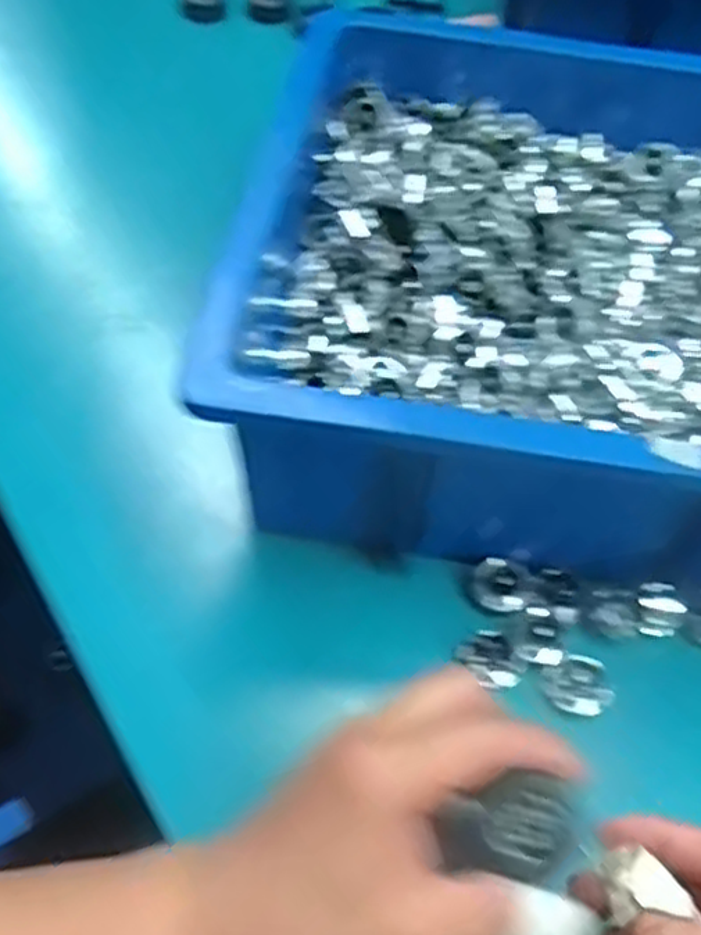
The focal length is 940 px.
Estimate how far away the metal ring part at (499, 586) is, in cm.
41.8
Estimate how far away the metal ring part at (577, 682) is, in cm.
39.4
